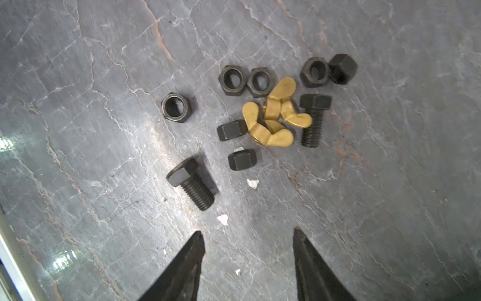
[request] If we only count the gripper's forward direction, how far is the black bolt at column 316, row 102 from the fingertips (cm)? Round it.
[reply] Something like 7 centimetres.
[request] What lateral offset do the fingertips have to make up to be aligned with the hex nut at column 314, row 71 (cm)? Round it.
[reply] Roughly 6 centimetres to the right for the hex nut at column 314, row 71.
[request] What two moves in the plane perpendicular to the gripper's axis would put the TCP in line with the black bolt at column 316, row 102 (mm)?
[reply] To line the gripper up with the black bolt at column 316, row 102 in its own frame, it should move 50 millimetres to the right and 58 millimetres up.
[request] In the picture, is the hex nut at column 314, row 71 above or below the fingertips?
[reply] The hex nut at column 314, row 71 appears above the fingertips in the picture.
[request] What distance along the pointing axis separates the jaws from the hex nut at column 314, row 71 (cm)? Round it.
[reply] 10 centimetres forward.
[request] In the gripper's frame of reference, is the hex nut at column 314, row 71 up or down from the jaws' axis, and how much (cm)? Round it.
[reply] The gripper's vertical error to the hex nut at column 314, row 71, expressed in its own frame, is 8 centimetres up.
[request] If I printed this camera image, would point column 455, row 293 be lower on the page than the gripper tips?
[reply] Yes.
